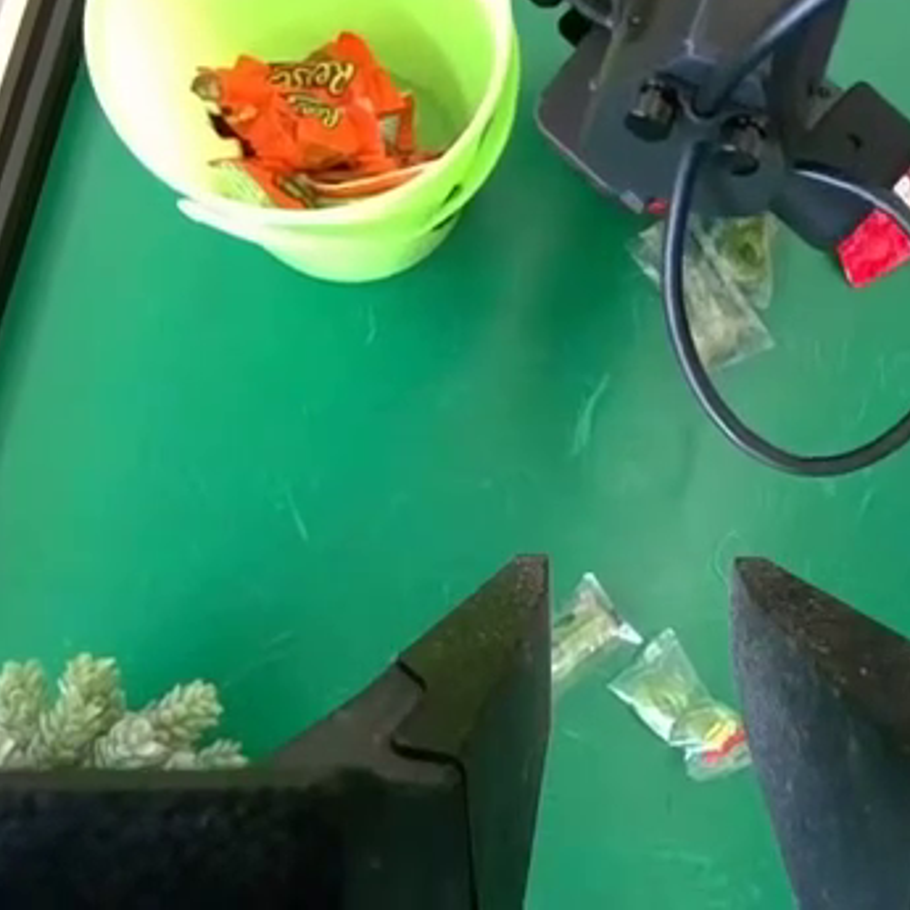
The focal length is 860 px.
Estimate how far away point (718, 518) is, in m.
0.401
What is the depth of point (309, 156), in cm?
36.2
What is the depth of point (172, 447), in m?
0.384
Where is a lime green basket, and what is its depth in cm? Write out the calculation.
Position in the image: (175, 14)
Edge pixels: (109, 121), (513, 121)
Apparent size = 513 - 109 = 404 px
Real size: about 14.3 cm
Distance = focal length * real size / apparent size = 860 * 14.3 / 404 = 30.4 cm
